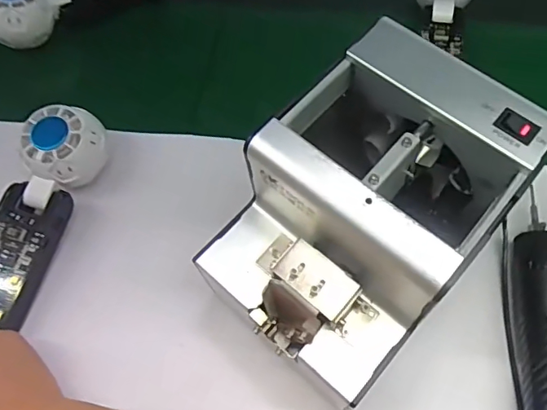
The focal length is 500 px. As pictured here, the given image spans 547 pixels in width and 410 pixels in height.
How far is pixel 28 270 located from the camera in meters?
0.374

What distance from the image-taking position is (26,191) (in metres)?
0.390

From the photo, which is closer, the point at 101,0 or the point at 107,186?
the point at 107,186

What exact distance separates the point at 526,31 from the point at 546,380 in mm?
445

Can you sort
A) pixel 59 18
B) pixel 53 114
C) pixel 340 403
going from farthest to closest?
1. pixel 59 18
2. pixel 53 114
3. pixel 340 403

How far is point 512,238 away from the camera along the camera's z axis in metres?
0.366

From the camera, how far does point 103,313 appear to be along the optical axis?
387 millimetres

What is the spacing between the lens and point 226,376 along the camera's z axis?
352mm

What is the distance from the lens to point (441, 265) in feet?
0.747

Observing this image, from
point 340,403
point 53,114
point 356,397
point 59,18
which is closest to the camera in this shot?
point 356,397

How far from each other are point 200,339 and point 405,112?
21.5 centimetres

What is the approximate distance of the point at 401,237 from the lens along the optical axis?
0.774 ft

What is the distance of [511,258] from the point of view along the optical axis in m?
0.363

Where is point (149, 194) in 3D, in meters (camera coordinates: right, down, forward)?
(-0.100, -0.009, 0.411)

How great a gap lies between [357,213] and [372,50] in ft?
0.345

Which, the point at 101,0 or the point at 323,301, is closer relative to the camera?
the point at 323,301

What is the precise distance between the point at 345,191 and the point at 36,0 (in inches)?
16.44

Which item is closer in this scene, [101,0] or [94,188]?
[94,188]

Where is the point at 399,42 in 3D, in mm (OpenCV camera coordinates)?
(74, -95, 288)

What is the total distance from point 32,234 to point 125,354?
0.112m

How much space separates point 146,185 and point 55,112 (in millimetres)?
87

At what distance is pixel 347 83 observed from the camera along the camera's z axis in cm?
29.8

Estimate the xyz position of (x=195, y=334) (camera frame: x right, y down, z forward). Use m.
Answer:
(-0.056, 0.094, 0.370)
